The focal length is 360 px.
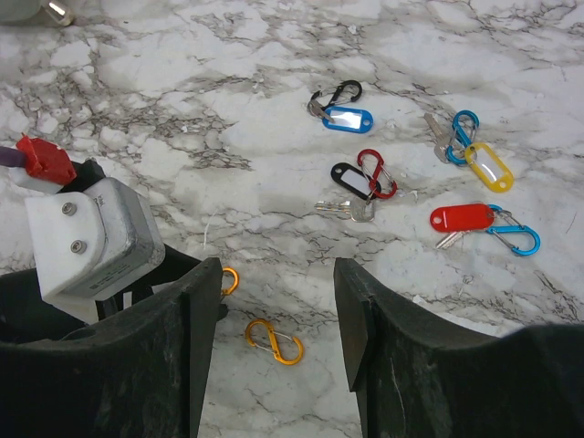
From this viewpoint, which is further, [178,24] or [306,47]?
[178,24]

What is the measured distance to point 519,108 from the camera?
12.53 inches

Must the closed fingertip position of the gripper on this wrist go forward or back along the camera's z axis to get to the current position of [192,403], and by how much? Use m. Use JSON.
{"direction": "back", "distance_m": 0.045}

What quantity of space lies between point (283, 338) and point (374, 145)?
0.189 m

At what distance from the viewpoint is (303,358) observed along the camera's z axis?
0.287 metres

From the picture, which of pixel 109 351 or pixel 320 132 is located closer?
pixel 109 351

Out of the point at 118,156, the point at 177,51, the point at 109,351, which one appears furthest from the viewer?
the point at 177,51

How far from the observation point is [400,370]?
0.065 metres

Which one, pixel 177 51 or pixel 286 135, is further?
pixel 177 51

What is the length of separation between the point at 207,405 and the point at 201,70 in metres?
0.334

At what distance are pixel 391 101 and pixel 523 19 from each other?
0.501 feet

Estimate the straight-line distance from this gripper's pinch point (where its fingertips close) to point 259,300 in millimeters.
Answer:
167

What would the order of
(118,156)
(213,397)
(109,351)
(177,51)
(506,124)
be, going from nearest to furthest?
(109,351) < (213,397) < (506,124) < (118,156) < (177,51)

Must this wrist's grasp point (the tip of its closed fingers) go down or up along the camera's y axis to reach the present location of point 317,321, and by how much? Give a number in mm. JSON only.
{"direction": "down", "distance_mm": 64}

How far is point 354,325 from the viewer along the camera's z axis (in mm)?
107

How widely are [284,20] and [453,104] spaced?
0.206 m

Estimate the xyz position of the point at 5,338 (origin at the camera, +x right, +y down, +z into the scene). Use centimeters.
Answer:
(-14.7, 6.0, 18.2)

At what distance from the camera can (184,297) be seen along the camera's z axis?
100 millimetres

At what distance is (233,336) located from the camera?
30.2cm

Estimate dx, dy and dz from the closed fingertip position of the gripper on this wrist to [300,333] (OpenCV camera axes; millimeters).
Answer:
(12, 74, 144)

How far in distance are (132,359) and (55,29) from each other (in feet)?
1.806

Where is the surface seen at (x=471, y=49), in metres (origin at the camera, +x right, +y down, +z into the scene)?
(0.172, -0.166, 0.344)

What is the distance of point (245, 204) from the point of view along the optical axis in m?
0.336

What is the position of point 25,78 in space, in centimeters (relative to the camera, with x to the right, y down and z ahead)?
(-33.2, -17.7, 43.9)

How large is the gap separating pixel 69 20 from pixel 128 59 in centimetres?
11.4

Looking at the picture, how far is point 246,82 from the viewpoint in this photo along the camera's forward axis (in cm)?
37.8

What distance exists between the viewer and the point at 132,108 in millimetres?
394
